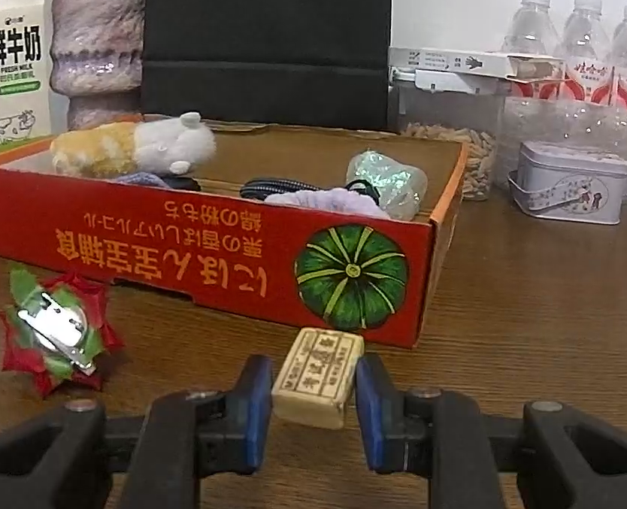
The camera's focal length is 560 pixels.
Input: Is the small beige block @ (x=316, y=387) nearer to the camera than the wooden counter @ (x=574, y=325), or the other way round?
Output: The small beige block
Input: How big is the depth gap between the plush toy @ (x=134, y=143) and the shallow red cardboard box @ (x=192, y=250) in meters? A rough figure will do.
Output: Roughly 0.13 m
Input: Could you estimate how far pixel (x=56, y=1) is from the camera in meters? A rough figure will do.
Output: Roughly 0.52 m
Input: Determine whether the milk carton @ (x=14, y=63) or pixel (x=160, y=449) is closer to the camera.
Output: Pixel (x=160, y=449)
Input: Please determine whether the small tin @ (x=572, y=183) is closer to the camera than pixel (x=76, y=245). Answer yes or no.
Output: No
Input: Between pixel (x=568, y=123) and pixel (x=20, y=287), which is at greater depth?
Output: Pixel (x=568, y=123)
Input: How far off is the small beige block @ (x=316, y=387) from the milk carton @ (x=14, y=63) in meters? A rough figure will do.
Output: Roughly 0.55 m
